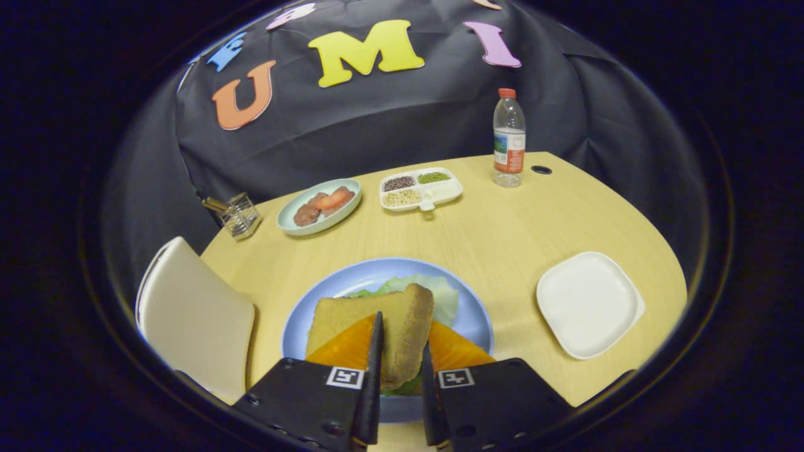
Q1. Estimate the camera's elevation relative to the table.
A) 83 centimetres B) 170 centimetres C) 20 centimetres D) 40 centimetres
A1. C) 20 centimetres

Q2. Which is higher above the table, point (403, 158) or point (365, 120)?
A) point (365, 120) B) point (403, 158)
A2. A) point (365, 120)

